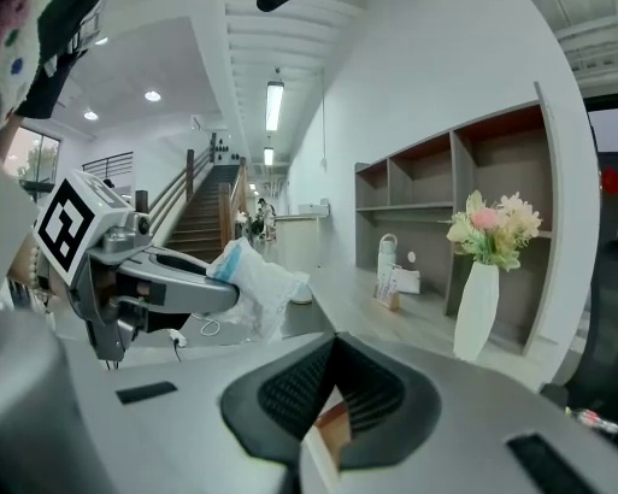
What's the depth of pixel (x=245, y=121) in this frame? Use a full sentence.

From the lens, pixel (x=245, y=121) is about 2.99 meters away.

Which sits in front relative to the camera, pixel (x=306, y=130) or pixel (x=233, y=282)? Use a full sentence.

Depth-wise, of pixel (x=306, y=130) and pixel (x=233, y=282), the nearer is pixel (x=233, y=282).

How far is pixel (x=486, y=181) from me, looking through this camera? Use a full sentence.

The distance between the lens and pixel (x=486, y=181) is 0.37 meters.

